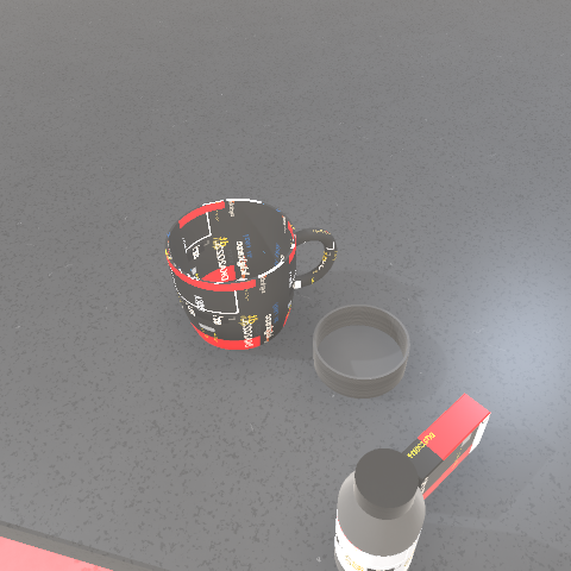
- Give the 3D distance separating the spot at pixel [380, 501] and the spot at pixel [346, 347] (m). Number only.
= 0.19
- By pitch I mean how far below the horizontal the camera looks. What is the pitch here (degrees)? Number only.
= 45
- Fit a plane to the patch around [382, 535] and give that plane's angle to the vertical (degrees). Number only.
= 26
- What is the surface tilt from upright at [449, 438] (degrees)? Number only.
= 90
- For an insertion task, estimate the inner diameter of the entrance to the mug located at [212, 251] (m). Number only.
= 0.09
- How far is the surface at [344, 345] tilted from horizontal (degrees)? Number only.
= 0
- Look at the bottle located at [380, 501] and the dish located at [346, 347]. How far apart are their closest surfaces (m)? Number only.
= 0.08
